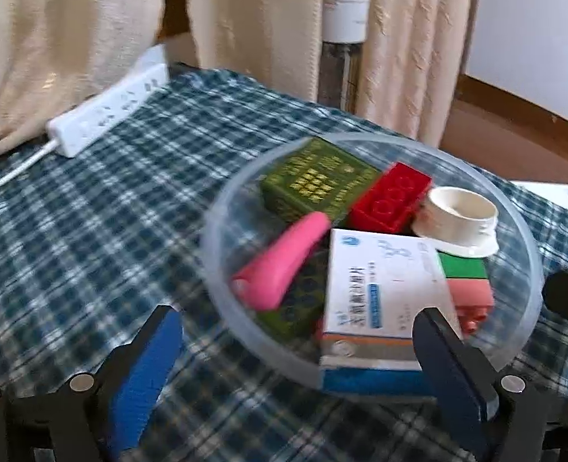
Depth to the white power strip at x=111, y=110, please.
(A) 0.369 m (B) 0.256 m (C) 0.177 m (D) 0.123 m
=> A
I want to know how far the green box at x=317, y=178 is from the camera.
(A) 0.243 m (B) 0.128 m (C) 0.068 m
=> A
What depth would a depth sensor at the camera report for the red brick at x=389, y=196?
(A) 0.408 m (B) 0.233 m
=> B
distance from camera to the white medicine box at x=381, y=285?
(A) 0.249 m (B) 0.112 m (C) 0.167 m
=> C
how far apart the white power strip at x=111, y=110 and the red brick at x=389, y=196
(A) 1.455 m (B) 0.333 m (C) 0.696 m
=> B
Next, the distance between the white lid at x=458, y=222 and the white medicine box at x=381, y=285.
(A) 0.073 m (B) 0.111 m
=> A
Could you tell me how far apart the green box at x=317, y=178 and the point at x=402, y=354 really are?
(A) 0.221 m (B) 0.343 m (C) 0.530 m (D) 0.143 m
=> D
